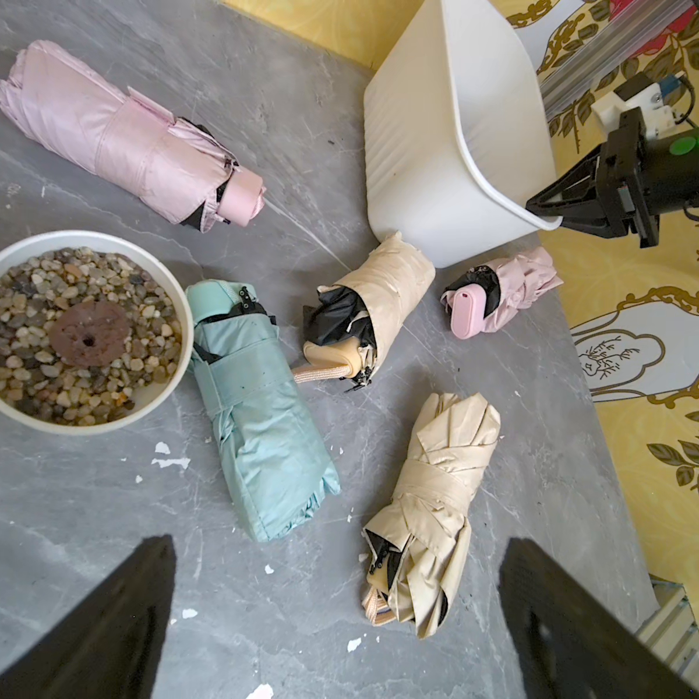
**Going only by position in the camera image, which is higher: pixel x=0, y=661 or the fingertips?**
the fingertips

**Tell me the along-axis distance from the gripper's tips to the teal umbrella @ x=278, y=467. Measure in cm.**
about 12.1 cm

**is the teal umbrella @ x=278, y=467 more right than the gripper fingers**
no

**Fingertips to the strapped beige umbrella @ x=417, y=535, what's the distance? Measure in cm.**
about 22.1 cm

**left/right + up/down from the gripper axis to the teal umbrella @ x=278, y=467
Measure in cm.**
3.4 cm left, then 8.9 cm down

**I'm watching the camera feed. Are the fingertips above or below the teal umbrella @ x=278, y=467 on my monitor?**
below

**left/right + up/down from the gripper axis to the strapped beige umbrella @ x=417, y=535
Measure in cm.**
6.3 cm right, then 16.4 cm down

